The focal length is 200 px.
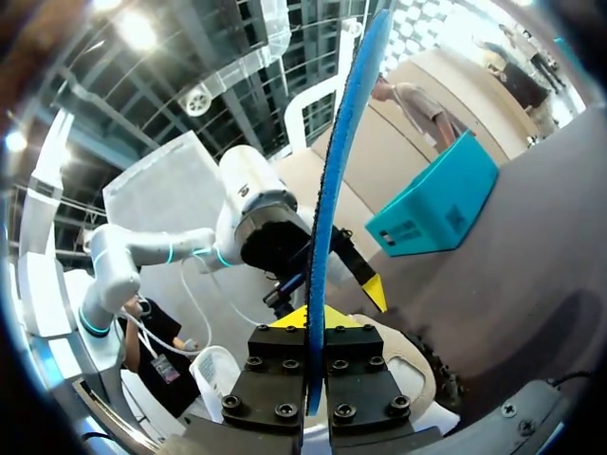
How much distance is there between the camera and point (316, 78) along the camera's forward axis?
158.87 inches

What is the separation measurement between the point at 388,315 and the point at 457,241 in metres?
0.191

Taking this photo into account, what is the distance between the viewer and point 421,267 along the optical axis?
0.379 meters

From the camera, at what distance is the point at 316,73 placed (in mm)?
3888

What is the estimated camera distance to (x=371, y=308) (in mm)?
413

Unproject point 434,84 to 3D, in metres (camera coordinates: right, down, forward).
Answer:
(1.252, -1.574, 1.390)

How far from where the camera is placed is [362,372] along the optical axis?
0.195 ft

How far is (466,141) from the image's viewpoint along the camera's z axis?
1.135 ft

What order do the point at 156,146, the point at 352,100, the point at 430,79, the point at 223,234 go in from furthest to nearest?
the point at 156,146 > the point at 430,79 > the point at 223,234 > the point at 352,100

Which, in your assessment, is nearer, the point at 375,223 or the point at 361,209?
the point at 375,223

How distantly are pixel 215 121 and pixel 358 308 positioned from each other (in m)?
5.082

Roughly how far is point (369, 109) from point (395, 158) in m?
0.610

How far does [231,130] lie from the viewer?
4393 millimetres

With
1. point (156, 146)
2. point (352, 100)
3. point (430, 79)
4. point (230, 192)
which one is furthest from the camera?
point (156, 146)

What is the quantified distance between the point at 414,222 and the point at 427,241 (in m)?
0.053

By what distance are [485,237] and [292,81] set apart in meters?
5.323

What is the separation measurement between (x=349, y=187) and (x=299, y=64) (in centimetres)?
386.5

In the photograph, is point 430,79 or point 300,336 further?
point 430,79

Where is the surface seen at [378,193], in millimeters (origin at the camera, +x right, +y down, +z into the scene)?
(618, -392, 1887)

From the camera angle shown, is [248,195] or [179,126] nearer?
[248,195]

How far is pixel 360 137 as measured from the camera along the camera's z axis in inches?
72.79

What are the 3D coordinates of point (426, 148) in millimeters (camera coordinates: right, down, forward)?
(1093, -848, 1645)

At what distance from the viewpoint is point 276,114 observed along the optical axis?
15.299 ft
